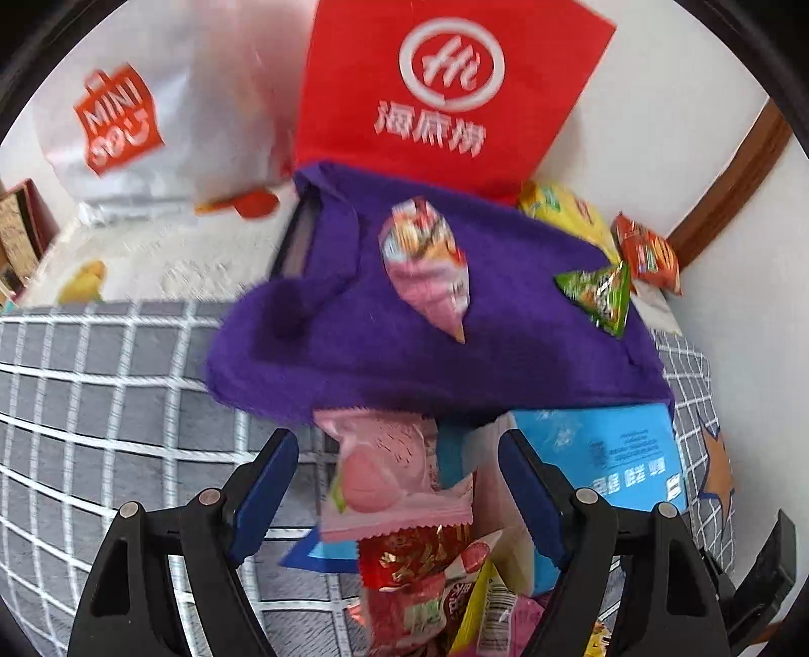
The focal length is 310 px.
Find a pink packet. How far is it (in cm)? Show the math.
Location: (428, 272)
Edge pixels: (396, 292), (465, 254)
Size in the image = √((465 - 396)² + (292 - 254)²) = 79 px
Actual size ≈ 4.9 cm
Distance from the camera = focal length × actual size / size in the image = 310 × 4.9 / 79 = 19.2 cm
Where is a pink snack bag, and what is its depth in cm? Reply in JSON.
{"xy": [383, 491], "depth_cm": 9.8}
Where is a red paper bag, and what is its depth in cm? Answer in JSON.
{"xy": [456, 94], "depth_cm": 18.6}
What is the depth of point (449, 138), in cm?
22.2
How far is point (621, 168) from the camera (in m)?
0.32
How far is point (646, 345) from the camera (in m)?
0.23
